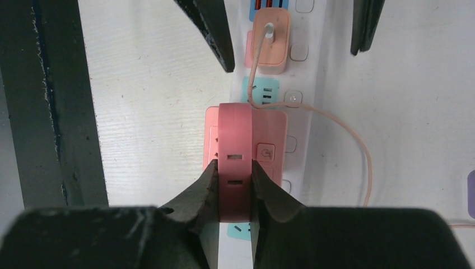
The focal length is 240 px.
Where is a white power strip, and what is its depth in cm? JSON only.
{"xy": [292, 85], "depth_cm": 22.3}
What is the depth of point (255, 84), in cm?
22.1
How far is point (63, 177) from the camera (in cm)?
30.6
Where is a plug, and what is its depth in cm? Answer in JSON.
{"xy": [274, 16], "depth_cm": 19.3}
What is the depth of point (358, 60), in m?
0.23
